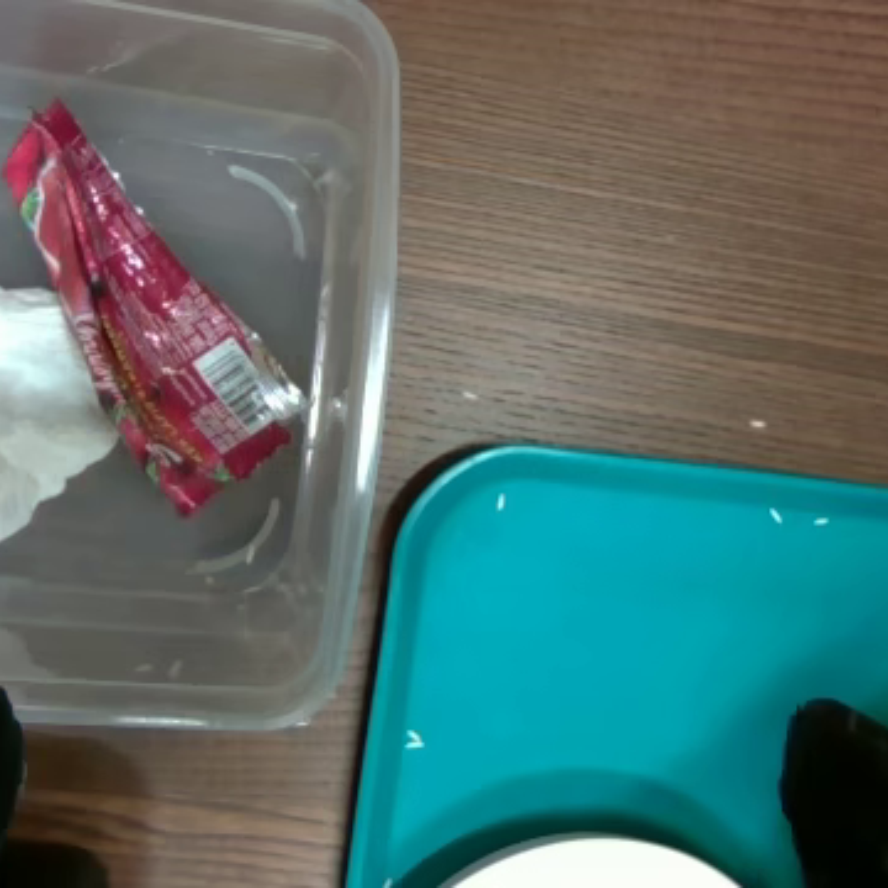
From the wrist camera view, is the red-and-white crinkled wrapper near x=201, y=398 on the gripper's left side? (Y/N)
Y.
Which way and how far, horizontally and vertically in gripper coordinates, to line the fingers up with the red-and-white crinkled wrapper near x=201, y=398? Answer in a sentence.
The gripper should go 7.1 centimetres to the left and 3.6 centimetres down.
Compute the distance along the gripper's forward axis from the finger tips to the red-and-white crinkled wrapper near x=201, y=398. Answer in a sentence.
To be level with the red-and-white crinkled wrapper near x=201, y=398, the gripper must still advance 18.7 centimetres.
